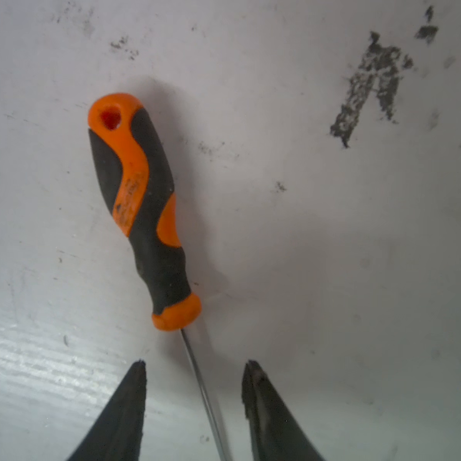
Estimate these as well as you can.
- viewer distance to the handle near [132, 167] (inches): 3
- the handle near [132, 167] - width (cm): 2
